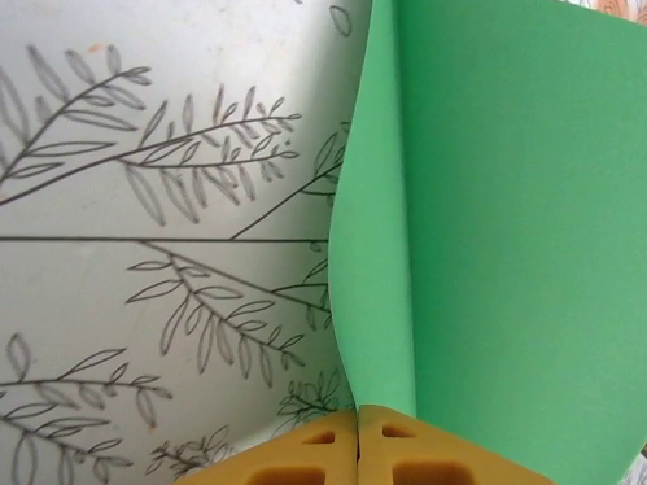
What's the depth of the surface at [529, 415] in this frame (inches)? About 4.5 inches
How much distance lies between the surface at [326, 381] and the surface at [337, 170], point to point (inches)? About 1.8 inches
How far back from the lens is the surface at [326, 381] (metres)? About 0.110 metres
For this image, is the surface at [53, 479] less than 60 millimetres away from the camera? Nope
